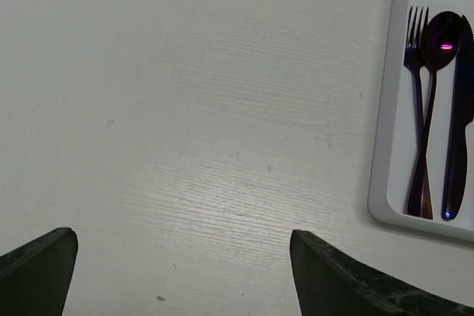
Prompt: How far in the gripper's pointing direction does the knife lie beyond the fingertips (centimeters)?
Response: 22 cm

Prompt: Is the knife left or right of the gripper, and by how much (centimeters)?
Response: 26 cm to the right

